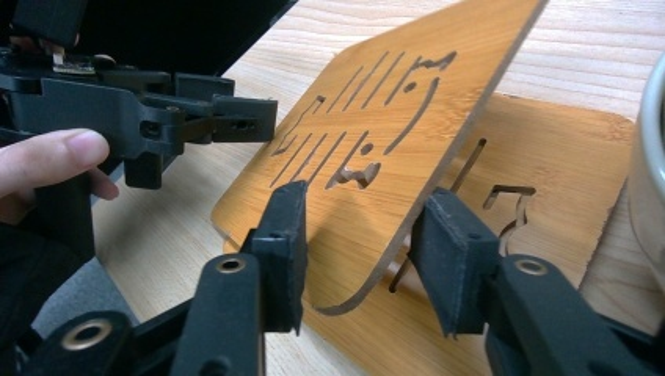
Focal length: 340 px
[INFO] camera depth of the spot at pixel (49,119): 5.5 in
[INFO] depth to the spot at pixel (358,49): 7.7 in
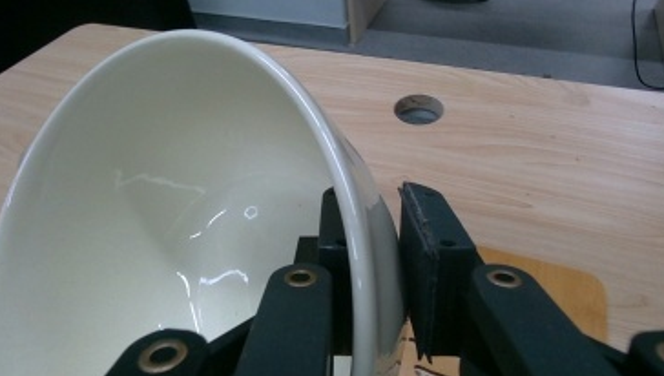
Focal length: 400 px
[INFO] camera depth of the spot at pixel (170,4): 59.3 in
[INFO] depth to the spot at pixel (557,298): 9.8 in
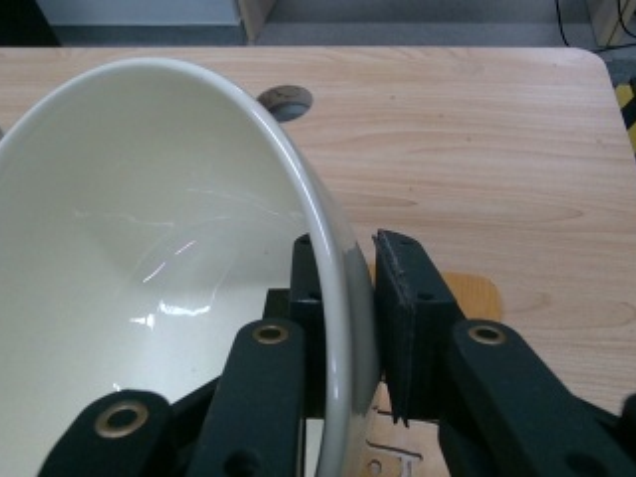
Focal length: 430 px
[INFO] camera depth of the spot at pixel (364,402): 3.0 in
[INFO] depth to the spot at pixel (301,30): 60.5 in
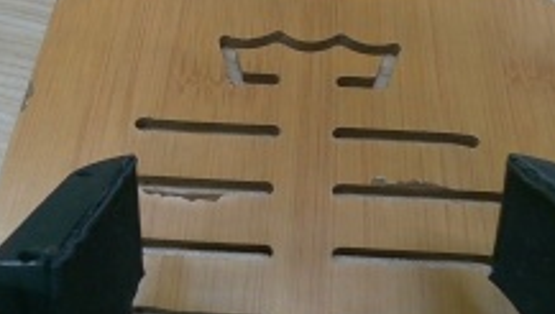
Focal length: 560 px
[INFO] camera depth of the spot at pixel (390,195): 5.0 in
[INFO] depth to the spot at pixel (228,75): 5.5 in
